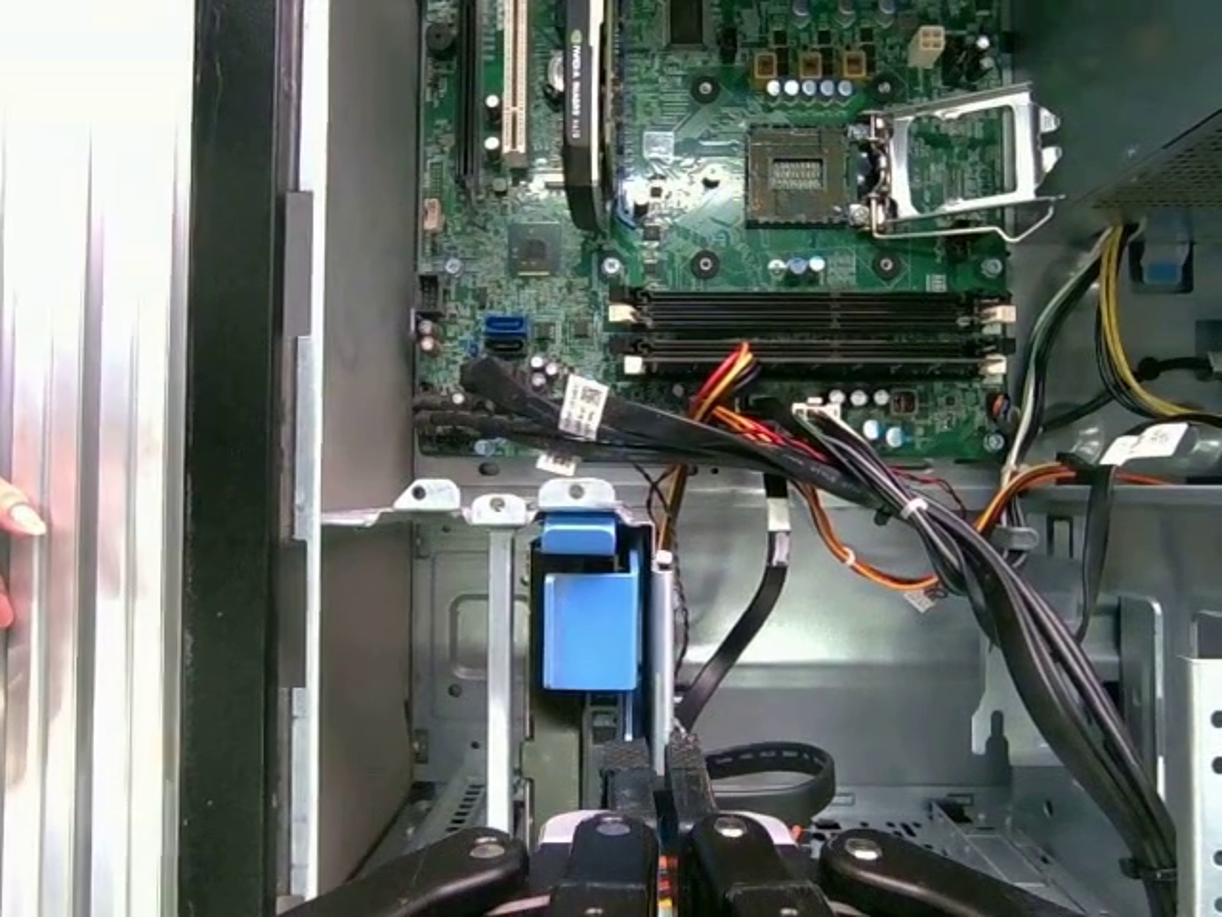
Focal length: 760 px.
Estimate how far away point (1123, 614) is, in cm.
24.1
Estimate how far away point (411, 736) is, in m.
0.317
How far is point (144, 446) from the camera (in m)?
0.335
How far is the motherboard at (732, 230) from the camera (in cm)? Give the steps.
Physical size ~ 22.4 cm
Endpoints: (421, 230), (970, 230)
Size in pixels = 970 - 421 = 549 px
Distance = focal length * physical size / size in pixels = 760 * 22.4 / 549 = 31.0 cm
